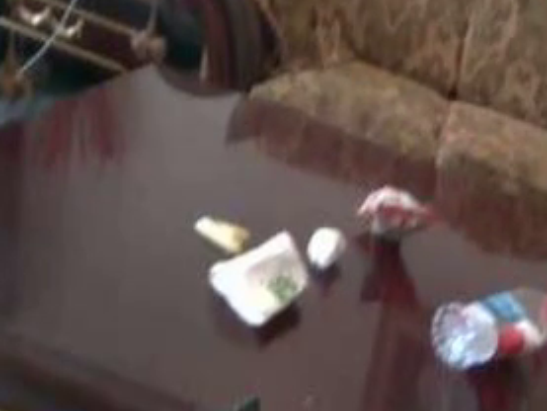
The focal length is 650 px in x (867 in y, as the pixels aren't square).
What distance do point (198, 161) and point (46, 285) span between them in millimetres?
380

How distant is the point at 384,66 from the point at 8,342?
1.748 metres

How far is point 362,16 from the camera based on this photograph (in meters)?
2.200

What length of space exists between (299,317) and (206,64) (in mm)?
1188

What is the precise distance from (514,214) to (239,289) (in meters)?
0.653

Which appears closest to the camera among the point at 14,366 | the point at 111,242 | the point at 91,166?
the point at 14,366

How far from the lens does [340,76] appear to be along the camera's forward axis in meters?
1.901

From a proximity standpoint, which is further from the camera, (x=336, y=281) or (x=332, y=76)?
(x=332, y=76)

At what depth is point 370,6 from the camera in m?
2.194

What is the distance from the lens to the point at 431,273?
87.7 cm

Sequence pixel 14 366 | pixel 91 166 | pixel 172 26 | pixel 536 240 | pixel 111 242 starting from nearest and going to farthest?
pixel 14 366 < pixel 111 242 < pixel 91 166 < pixel 536 240 < pixel 172 26

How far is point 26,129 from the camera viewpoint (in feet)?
3.248

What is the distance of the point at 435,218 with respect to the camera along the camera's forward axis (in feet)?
3.429

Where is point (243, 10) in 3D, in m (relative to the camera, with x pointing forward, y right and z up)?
(1.794, -0.072, 0.401)

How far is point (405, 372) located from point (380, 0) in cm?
166.4

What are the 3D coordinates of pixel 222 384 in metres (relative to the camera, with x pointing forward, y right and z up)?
(0.611, -0.044, -0.124)

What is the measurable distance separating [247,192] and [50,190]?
0.267m

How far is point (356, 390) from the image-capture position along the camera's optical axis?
0.639 m

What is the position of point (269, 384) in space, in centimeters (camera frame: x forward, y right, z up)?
(62.4, -0.1, -12.8)

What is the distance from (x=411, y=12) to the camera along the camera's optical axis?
2167 mm

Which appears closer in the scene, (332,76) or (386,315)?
(386,315)

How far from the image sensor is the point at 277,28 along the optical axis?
6.027 feet

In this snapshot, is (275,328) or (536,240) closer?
(275,328)
